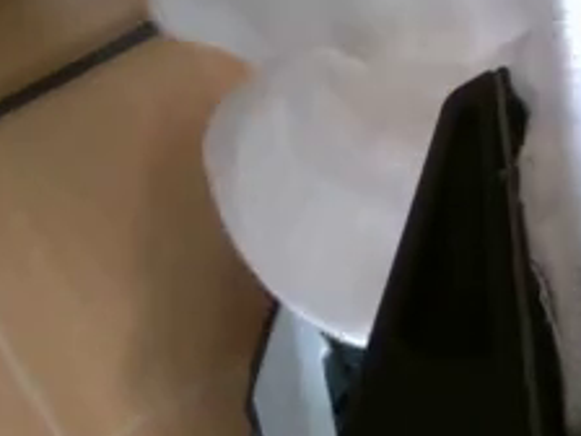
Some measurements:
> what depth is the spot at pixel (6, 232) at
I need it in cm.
125.9 centimeters
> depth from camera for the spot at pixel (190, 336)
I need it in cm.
126.0 centimeters
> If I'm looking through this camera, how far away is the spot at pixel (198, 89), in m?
1.244 meters
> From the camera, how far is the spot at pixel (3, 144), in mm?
1254 millimeters
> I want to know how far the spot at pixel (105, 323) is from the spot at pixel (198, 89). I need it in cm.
34.5 centimeters
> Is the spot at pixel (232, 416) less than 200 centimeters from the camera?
Yes
